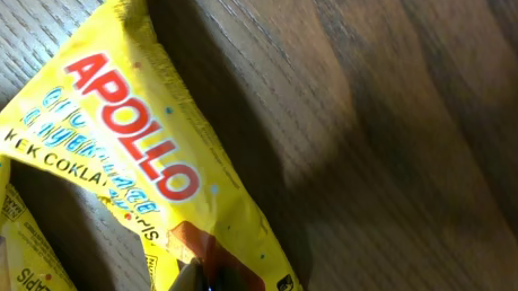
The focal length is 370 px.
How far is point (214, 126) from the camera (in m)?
0.10
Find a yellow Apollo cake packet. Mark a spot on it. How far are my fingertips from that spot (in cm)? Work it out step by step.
Where the fingertips would meet: pixel (203, 283), depth ≈ 9.5 cm
Yellow Apollo cake packet: pixel (103, 123), depth ≈ 8.4 cm
Forward = object depth - fingertip depth = 8.4 - 9.5 = -1.1 cm
Right of the fingertips ≈ -2.3 cm
Down from the fingertips ≈ -4.1 cm
Distance = √(forward² + right² + down²) = √((-1.1)² + (-2.3)² + (-4.1)²) = 4.8 cm
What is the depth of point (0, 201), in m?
0.11
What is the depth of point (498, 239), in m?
0.10
